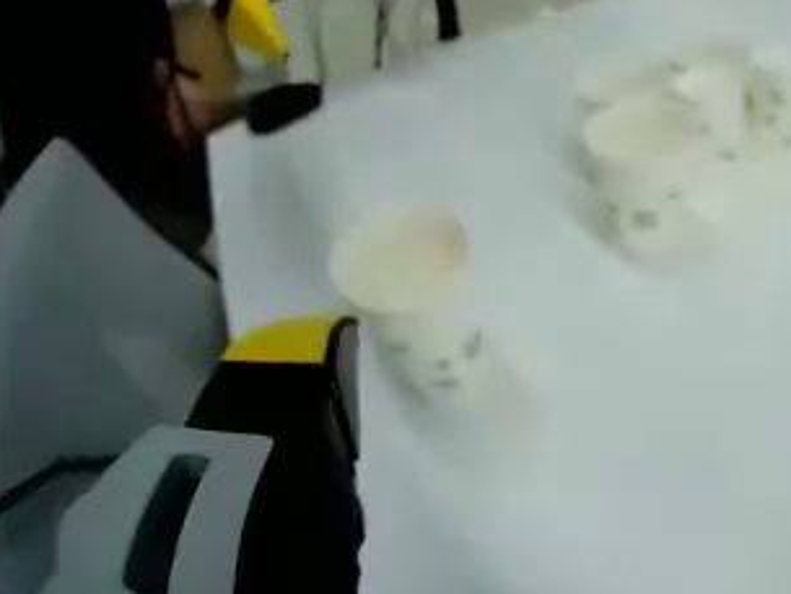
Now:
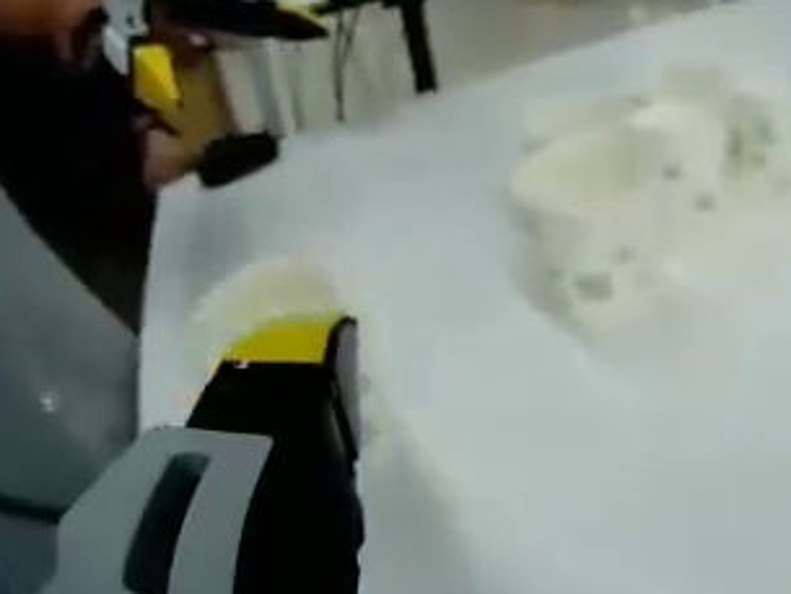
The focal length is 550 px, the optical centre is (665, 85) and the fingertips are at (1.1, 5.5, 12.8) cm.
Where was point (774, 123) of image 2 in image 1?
[785, 92]
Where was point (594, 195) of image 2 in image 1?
[643, 149]
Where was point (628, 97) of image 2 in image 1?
[664, 62]
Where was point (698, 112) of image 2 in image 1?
[722, 79]
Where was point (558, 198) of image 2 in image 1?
[622, 152]
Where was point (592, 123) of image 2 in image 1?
[637, 85]
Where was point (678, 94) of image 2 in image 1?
[705, 63]
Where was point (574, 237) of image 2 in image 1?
[634, 183]
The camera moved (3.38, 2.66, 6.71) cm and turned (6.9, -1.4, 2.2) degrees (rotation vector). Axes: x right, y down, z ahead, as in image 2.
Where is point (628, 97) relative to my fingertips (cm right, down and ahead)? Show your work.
In image 1: (664, 62)
Lens distortion: small
Without the rotation = (664, 62) rotated by (-6.9, 1.4, -2.2) degrees = (678, 128)
Shift in x = 678 - 628 = 50 px
Pixels from centre = 678 - 665 = 13 px
Depth = (focal length · move right - pixels from centre · move ahead) / shift = (550 · 3.38 - 13 · 6.71) / 50 = (1859 - 87.23) / 50 = 1771.77 / 50 = 35.4 cm
Right of the camera = (x - centre x) · depth / focal length = (628 - 665) · 35.4 / 550 = -2.4 cm
Down from the camera = (y - centre y) · depth / focal length = (97 - 85) · 35.4 / 550 = 0.8 cm
Offset = (right, down, depth) - fingertips = (-2.4, 0.8, 35.4) - (1.1, 5.5, 12.8) = (-3.5, -4.7, 22.6) cm
Would the fingertips close on that exact spot? no
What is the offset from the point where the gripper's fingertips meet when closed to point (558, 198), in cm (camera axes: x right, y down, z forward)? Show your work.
In image 1: (622, 152)
Lens distortion: small
Without the rotation = (622, 152) rotated by (-6.9, 1.4, -2.2) degrees = (639, 222)
Shift in x = 639 - 558 = 81 px
Pixels from centre = 639 - 665 = -26 px
Depth = (focal length · move right - pixels from centre · move ahead) / shift = (550 · 3.38 - (-26) · 6.71) / 81 = (1859 - (-174.46)) / 81 = 2033.46 / 81 = 25.1 cm
Right of the camera ≈ -5.0 cm
Down from the camera ≈ 5.3 cm
Offset = (right, down, depth) - fingertips = (-5.0, 5.3, 25.1) - (1.1, 5.5, 12.8) = (-6.1, -0.2, 12.3) cm
Would the fingertips close on that exact spot? no
